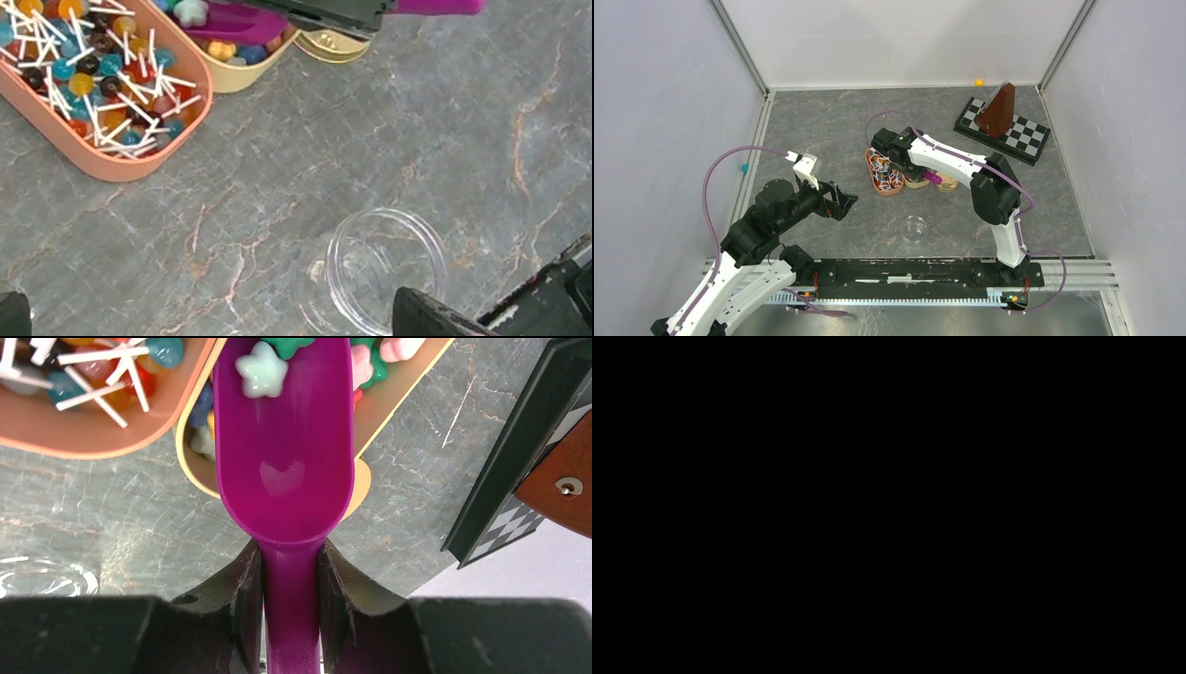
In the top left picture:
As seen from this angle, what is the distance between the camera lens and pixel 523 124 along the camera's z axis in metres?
0.57

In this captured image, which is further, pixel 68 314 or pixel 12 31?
pixel 12 31

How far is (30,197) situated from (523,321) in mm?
370

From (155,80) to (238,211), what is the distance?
102 mm

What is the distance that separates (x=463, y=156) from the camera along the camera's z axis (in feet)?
1.74

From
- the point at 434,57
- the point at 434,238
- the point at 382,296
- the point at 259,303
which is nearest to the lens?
the point at 259,303

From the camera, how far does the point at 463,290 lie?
480 mm

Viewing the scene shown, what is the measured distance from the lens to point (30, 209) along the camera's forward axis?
364 mm

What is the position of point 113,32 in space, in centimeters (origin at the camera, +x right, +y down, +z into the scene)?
(-12.1, -8.9, 41.3)

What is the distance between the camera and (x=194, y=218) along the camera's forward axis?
1.340 feet

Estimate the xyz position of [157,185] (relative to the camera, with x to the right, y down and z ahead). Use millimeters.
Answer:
(-91, 12, 406)

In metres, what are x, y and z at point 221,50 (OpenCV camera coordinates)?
(-0.052, -0.080, 0.436)

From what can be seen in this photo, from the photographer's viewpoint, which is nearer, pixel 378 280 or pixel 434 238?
pixel 378 280

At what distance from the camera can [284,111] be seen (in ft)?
1.55

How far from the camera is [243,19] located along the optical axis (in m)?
0.42

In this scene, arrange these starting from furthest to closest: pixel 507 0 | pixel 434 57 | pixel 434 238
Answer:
1. pixel 507 0
2. pixel 434 57
3. pixel 434 238

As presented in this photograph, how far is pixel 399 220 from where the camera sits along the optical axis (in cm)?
48.0

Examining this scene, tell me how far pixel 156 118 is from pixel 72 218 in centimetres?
8.4

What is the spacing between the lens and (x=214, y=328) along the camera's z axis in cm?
38.7

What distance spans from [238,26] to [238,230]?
0.14 metres

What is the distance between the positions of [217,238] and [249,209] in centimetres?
3.2

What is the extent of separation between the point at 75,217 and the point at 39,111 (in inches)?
2.66

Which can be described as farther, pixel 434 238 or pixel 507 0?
pixel 507 0
